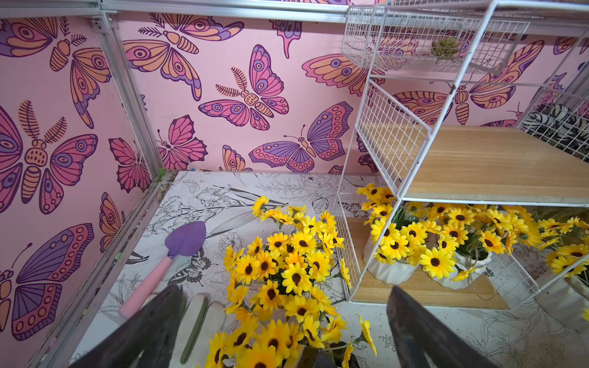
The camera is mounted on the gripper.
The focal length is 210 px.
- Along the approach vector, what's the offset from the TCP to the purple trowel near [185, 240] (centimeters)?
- 28.5cm
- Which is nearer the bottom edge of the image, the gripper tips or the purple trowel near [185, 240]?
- the gripper tips
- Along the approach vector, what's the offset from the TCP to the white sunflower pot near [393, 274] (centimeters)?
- 20.4cm
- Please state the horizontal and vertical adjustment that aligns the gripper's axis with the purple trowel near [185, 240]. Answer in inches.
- left: 8.6in, then down: 8.9in
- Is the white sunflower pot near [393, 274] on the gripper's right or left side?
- right
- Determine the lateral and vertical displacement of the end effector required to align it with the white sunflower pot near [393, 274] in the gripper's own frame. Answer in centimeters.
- right: 20.0cm, then down: 22.8cm
